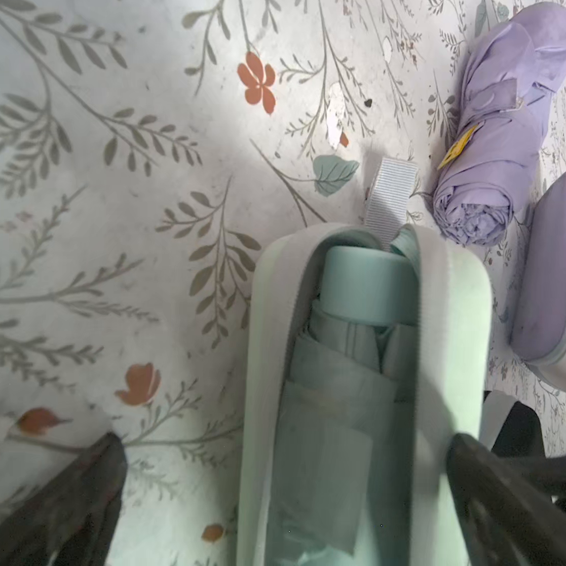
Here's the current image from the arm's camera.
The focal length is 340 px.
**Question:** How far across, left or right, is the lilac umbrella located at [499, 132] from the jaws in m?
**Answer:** 0.118 m to the right

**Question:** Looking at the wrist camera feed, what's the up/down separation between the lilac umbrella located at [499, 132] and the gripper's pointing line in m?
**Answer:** 0.061 m up

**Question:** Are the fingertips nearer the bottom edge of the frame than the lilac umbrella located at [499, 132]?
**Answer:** yes

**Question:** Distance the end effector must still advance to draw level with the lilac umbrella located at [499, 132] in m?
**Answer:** 0.142 m

